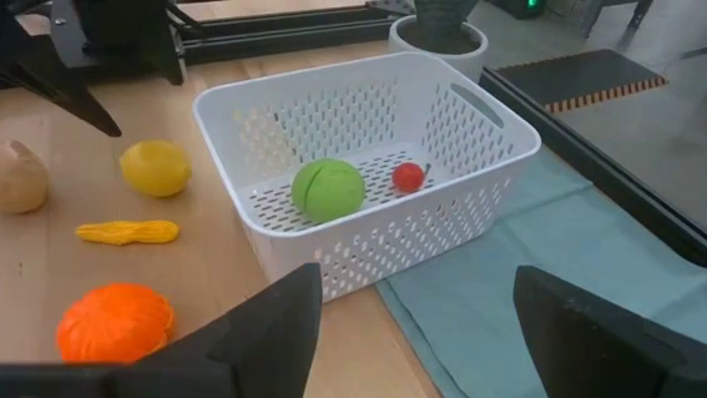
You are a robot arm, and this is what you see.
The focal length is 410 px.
If the lemon rolls and bumps the green ball, does the green ball get pushed left or right as the camera sees it?
=> right
Which of the green ball or the lemon would a right-to-left scan of the image pass over second?
=> the lemon
